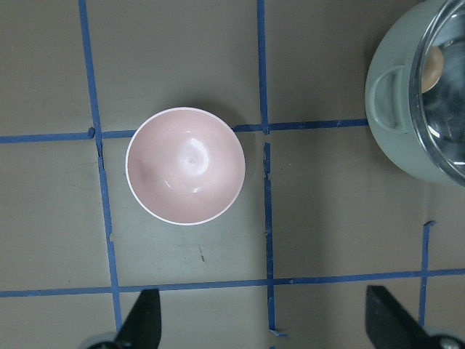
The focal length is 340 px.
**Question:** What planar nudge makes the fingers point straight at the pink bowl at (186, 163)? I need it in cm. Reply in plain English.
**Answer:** It needs 8.2 cm to the left and 4.1 cm up.

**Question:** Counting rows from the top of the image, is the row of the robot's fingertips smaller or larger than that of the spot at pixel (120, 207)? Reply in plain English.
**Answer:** The row number is larger for the robot's fingertips.

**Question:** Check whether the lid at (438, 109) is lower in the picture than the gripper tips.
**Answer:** No.

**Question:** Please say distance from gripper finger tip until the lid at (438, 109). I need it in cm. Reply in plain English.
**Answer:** Around 40.3 cm, I'd say.

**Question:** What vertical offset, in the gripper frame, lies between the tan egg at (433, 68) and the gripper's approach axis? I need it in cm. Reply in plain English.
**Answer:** Just 15.8 cm up.

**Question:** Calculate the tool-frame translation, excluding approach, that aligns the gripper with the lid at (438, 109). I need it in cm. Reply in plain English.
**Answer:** To center the lid at (438, 109) on the tool axis, the gripper moves 25.5 cm to the right and 11.4 cm up.

